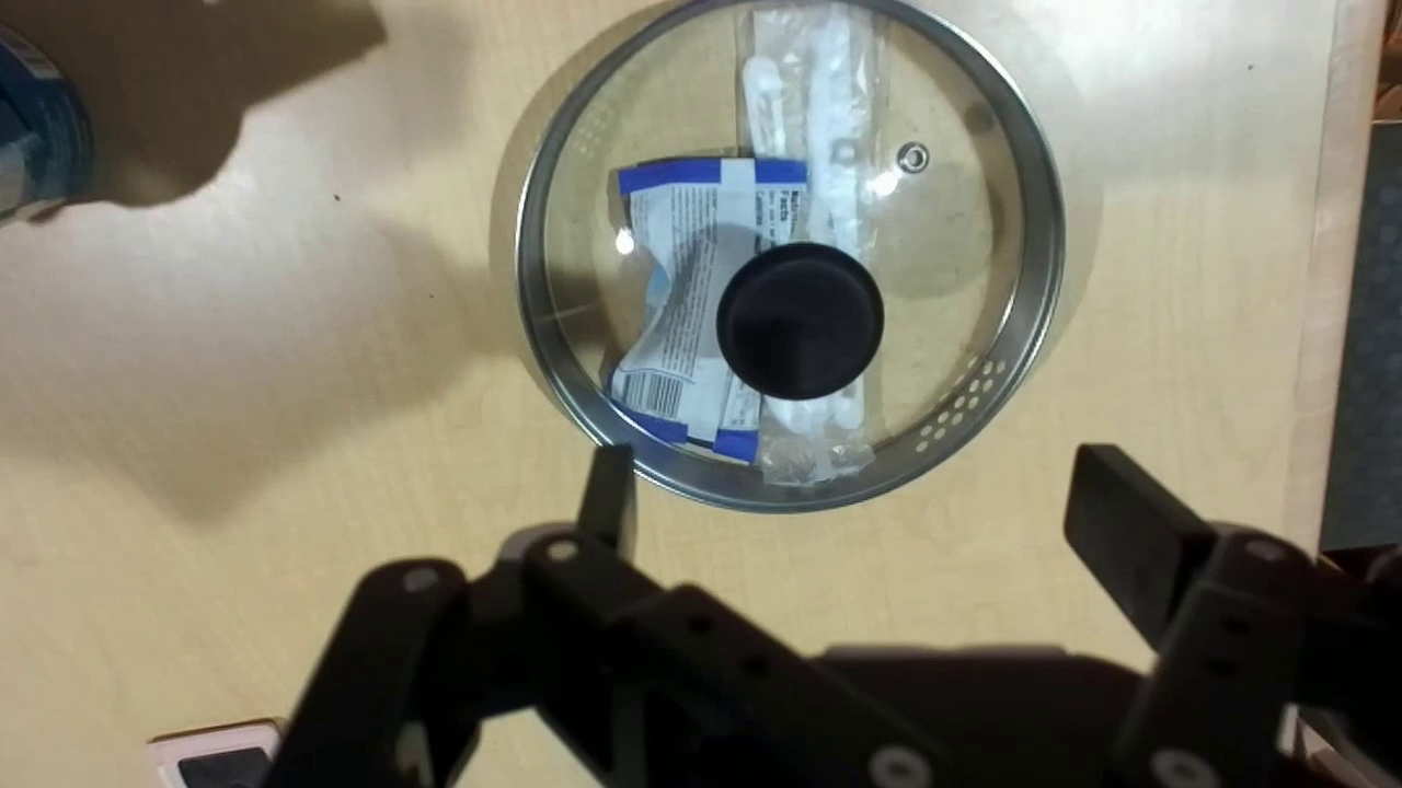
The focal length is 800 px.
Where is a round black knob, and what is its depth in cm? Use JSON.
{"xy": [801, 313], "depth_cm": 25.5}
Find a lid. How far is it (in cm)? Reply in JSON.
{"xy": [795, 160], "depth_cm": 30.7}
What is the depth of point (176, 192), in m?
0.326
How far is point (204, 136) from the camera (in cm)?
31.8
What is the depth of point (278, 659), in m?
0.427
